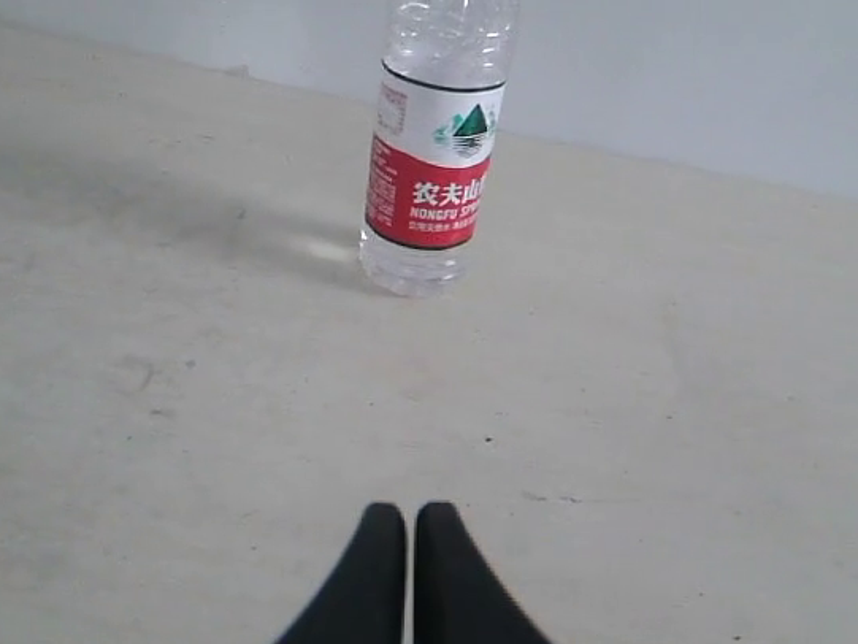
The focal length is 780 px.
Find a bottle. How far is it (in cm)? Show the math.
Pixel: (446, 62)
Edge pixels: (375, 136), (490, 152)
Size in the image = √((490 - 375)² + (152 - 136)²) = 116 px
Real size ≈ 6.0 cm
Distance = focal length · real size / size in the image = 780 · 6.0 / 116 = 40.3 cm
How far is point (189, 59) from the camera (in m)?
0.663
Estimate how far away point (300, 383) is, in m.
0.383
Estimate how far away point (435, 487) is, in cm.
34.3
